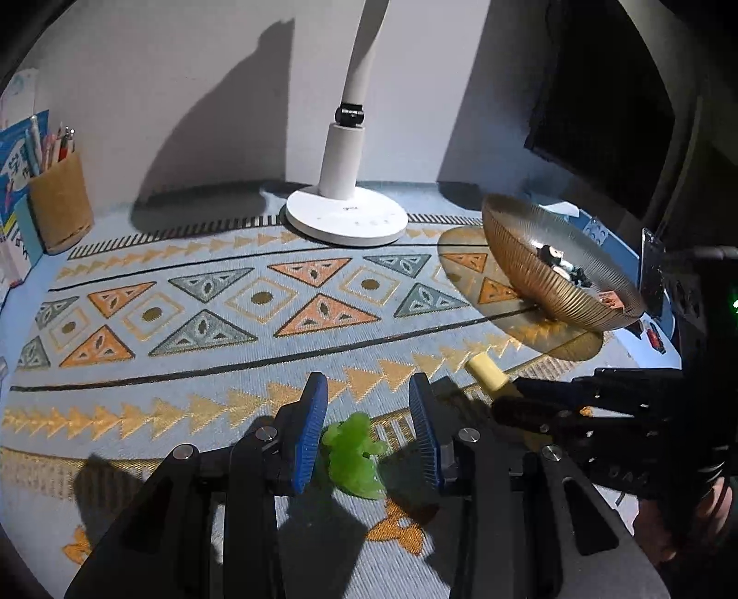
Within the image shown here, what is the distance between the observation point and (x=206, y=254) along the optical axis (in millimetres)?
254

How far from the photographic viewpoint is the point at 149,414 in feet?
0.428

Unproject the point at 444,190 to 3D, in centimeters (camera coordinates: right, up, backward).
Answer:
(14.8, 22.0, -48.7)

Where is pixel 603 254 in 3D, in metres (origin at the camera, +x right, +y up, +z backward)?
(0.387, 0.087, -0.334)

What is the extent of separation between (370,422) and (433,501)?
0.064 metres

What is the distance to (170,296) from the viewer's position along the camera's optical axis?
0.669 ft

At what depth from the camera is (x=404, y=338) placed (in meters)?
0.222

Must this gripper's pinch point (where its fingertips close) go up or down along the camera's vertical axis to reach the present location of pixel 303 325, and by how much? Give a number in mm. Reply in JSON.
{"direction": "up", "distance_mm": 21}

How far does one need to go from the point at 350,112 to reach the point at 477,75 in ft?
0.889

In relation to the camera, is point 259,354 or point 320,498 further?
point 259,354

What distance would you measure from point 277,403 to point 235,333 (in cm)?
6.6

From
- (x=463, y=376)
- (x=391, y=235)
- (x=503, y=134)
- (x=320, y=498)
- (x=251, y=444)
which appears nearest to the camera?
(x=251, y=444)

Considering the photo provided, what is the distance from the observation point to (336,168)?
0.326m

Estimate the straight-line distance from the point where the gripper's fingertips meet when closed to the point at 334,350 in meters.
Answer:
0.074

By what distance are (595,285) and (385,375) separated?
1.313 feet

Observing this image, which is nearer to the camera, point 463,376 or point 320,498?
point 320,498

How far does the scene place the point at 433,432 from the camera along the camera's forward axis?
0.263 feet

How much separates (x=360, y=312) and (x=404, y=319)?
38 millimetres

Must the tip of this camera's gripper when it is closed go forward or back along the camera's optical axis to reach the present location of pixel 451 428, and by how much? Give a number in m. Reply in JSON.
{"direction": "back", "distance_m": 0.050}

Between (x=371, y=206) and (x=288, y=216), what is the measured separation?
112 millimetres

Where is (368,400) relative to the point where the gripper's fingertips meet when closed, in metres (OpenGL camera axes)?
(0.002, -0.026, -0.047)

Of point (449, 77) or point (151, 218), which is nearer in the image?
point (151, 218)

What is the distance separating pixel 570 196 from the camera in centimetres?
62.7

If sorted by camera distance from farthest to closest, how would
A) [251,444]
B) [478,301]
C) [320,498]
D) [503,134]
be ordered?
1. [503,134]
2. [478,301]
3. [320,498]
4. [251,444]

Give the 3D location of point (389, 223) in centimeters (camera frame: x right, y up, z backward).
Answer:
(2.9, 10.2, -33.2)

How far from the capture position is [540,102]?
307mm

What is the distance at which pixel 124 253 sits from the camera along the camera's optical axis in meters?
0.230
